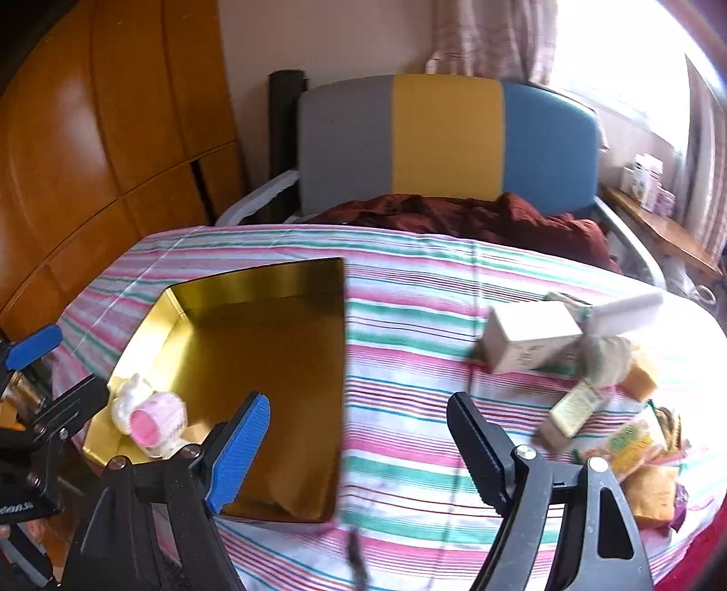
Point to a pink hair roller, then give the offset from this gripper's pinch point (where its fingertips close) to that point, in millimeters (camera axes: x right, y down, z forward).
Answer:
(157,423), offset (-160, 48, 39)

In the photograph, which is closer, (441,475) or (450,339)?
(441,475)

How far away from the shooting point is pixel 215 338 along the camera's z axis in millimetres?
325

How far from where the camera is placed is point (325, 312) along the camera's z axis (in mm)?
337

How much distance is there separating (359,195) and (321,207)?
0.167 metres

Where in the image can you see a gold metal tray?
(273, 282)

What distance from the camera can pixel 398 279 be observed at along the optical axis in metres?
0.372

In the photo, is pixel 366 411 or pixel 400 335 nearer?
pixel 366 411

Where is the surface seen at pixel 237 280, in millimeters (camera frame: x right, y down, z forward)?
(-161, -50, 349)

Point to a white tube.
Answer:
(629, 307)

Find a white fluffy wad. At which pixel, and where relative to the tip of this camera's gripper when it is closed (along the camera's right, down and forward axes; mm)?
(130, 398), offset (-251, 53, 92)

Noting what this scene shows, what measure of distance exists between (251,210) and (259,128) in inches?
29.48

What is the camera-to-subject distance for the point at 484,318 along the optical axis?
1.012 feet

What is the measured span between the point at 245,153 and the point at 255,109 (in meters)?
0.264

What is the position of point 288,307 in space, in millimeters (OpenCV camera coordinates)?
(-89, -12, 352)

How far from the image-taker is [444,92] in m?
0.664

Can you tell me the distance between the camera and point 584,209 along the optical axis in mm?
671

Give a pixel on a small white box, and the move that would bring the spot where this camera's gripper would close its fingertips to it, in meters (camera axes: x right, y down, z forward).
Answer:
(530, 337), offset (0.156, -0.018, 0.090)

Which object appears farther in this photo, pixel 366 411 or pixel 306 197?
pixel 306 197

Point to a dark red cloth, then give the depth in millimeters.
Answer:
[477,218], 686 millimeters

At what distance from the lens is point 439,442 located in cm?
20.9

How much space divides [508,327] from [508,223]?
1.659 feet

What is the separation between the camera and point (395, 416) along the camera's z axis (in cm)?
23.1
